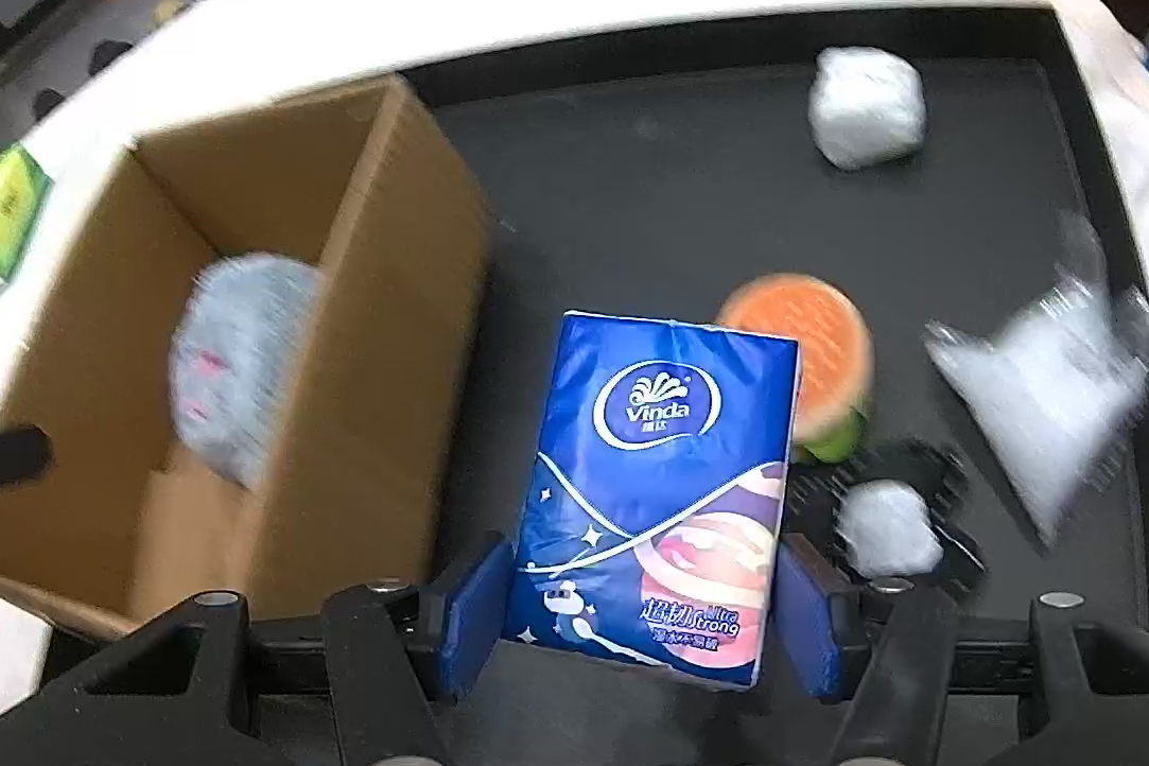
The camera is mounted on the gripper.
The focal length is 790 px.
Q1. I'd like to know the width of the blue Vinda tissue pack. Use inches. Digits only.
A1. 2

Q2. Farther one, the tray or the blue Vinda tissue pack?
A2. tray

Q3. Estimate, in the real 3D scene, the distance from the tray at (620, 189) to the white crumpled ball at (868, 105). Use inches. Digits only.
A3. 4

